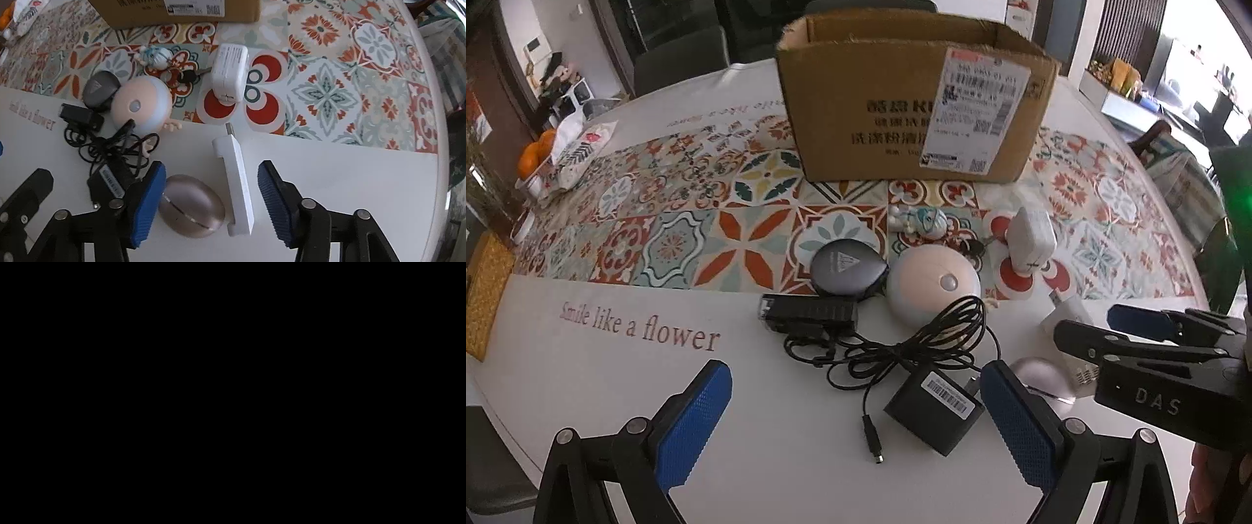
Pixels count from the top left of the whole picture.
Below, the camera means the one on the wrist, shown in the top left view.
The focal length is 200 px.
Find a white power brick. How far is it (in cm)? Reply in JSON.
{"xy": [229, 72], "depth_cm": 16.4}
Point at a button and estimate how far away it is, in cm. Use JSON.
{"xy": [134, 106], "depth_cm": 18.4}
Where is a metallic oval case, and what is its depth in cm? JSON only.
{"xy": [192, 210], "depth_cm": 14.7}
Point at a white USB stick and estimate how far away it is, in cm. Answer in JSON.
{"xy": [237, 182], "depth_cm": 13.2}
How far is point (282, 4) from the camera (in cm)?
24.1
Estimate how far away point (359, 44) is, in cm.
19.9
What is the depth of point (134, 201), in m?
0.079
